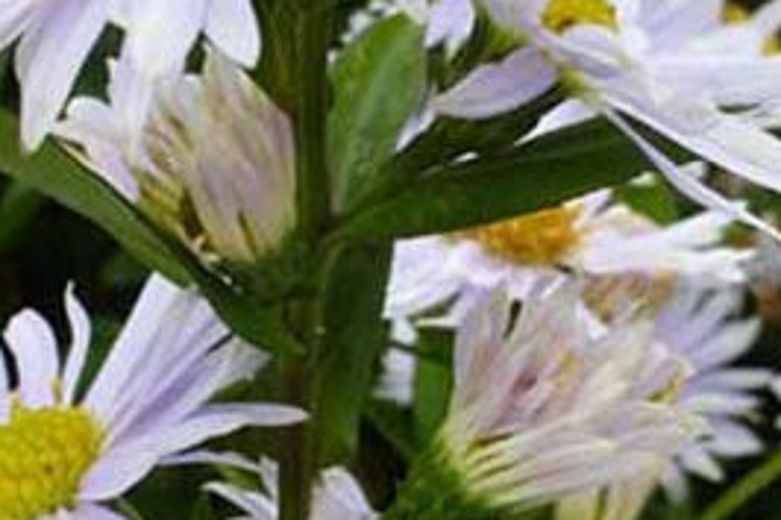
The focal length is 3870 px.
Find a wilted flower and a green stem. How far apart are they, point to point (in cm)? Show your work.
Wilted flower: at (198, 157), depth ≈ 18.8 cm
Green stem: at (312, 298), depth ≈ 19.4 cm
Gap across the image ≈ 0.9 cm
Depth gap = 19.4 - 18.8 = 0.6 cm
Straight-line distance = √(gap across the image² + depth gap²) = √(0.9² + 0.6²) = 1.1 cm
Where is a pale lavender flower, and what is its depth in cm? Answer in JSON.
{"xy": [7, 483], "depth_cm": 19.6}
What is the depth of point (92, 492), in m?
0.193
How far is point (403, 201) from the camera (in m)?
0.188
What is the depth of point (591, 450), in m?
0.193
